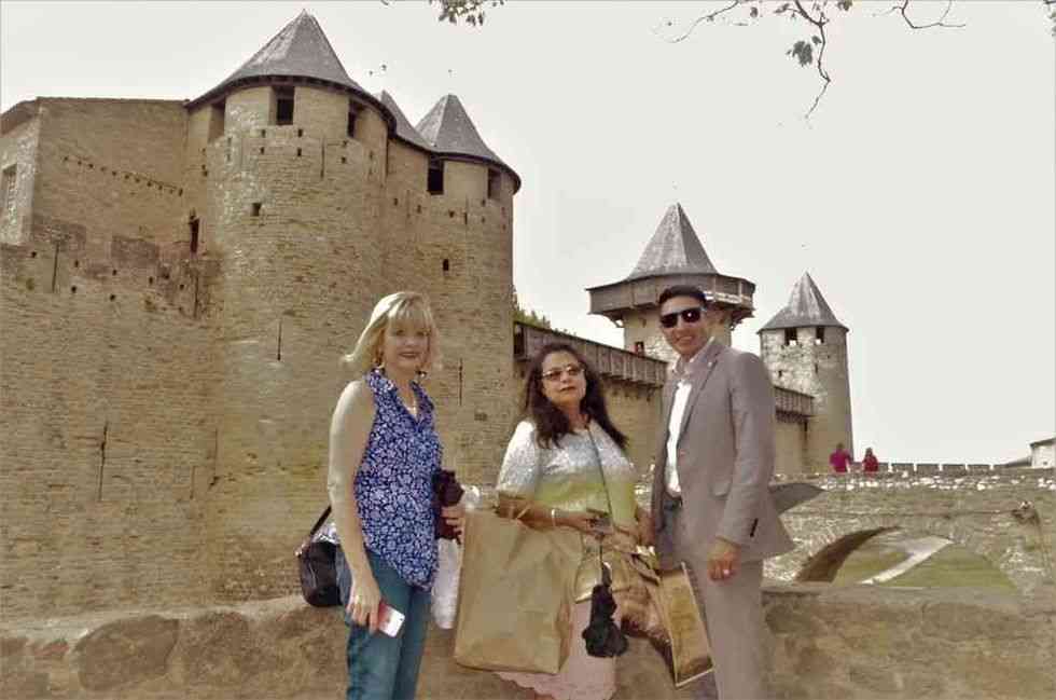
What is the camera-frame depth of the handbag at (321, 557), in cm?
229.4
